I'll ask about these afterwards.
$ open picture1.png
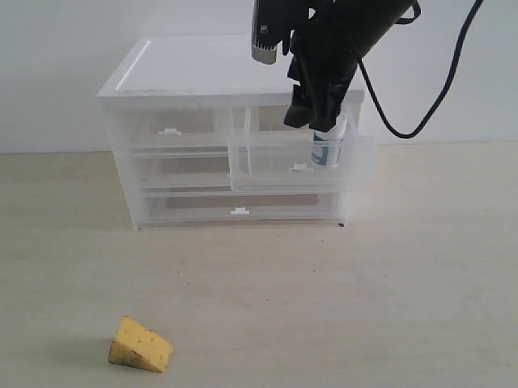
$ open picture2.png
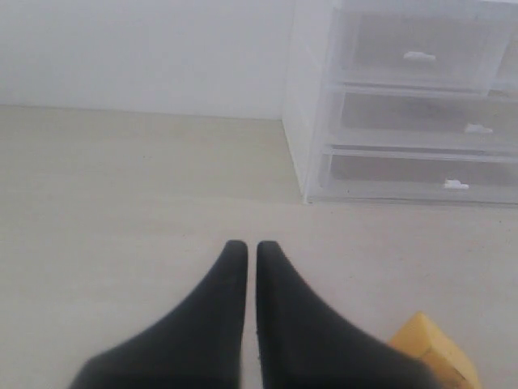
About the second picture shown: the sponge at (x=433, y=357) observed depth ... 27.6 cm
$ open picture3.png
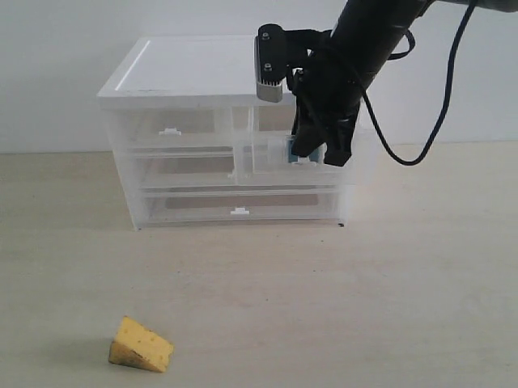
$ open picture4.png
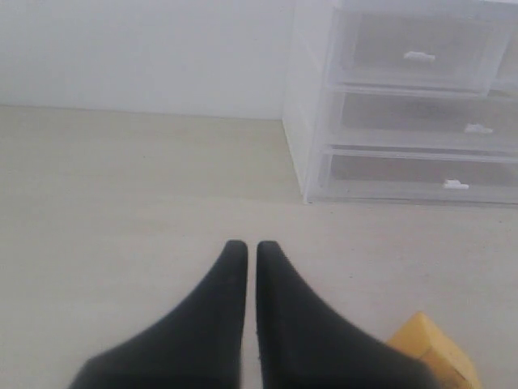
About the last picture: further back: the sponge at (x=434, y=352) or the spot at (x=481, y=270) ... The spot at (x=481, y=270)
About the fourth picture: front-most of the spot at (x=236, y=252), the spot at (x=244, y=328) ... The spot at (x=236, y=252)
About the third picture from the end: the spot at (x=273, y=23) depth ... 59.8 cm
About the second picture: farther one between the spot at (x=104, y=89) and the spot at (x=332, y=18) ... The spot at (x=104, y=89)
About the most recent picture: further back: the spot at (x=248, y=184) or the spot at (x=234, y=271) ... The spot at (x=248, y=184)
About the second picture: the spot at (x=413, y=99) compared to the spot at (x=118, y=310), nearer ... The spot at (x=118, y=310)
